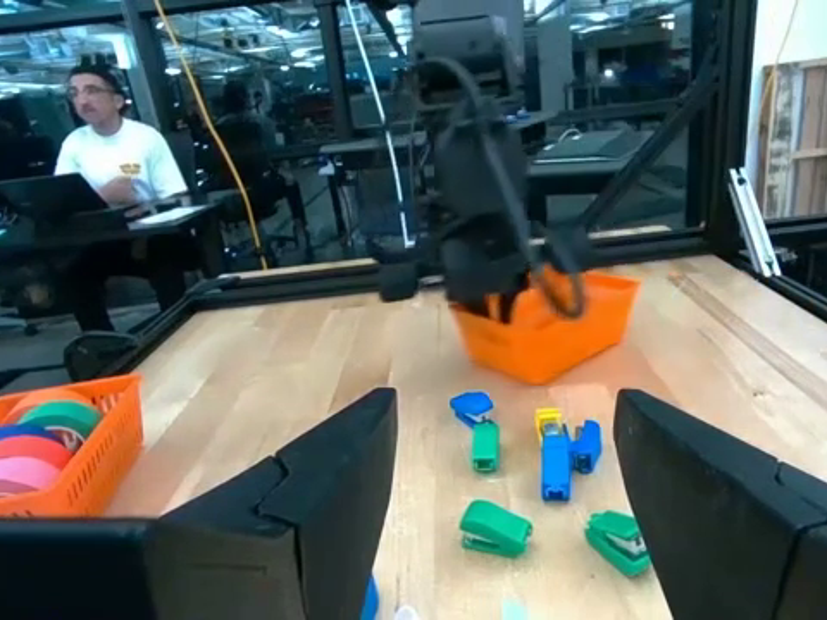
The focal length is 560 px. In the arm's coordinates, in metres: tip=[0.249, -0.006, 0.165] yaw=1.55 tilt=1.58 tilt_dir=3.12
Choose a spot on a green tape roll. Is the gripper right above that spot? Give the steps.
Green tape roll: pixel (66, 419)
Going straight down, the gripper lands: below the picture
Gap right in the picture ≈ -0.306 m
Gap up in the picture ≈ 0.257 m
Picture right, in the arm's axes = (cos(yaw), sin(yaw)) = (cos(1.55), sin(1.55)) = (0.021, 1.000)
Picture up, in the arm's axes = (-sin(yaw), cos(yaw)) = (-1.000, 0.021)
Move = gap right · picture right + gap up · picture up = -0.306 · (0.021, 1.000) + 0.257 · (-1.000, 0.021) = (-0.263, -0.301) m
Goal = tip + move = (0.249, -0.006) + (-0.263, -0.301) = (-0.014, -0.307) m
Distance to move = √((-0.263)² + (-0.301)²) = 0.400 m
Lined up (within 0.02 m)? 0.400 ≥ 0.02, so no
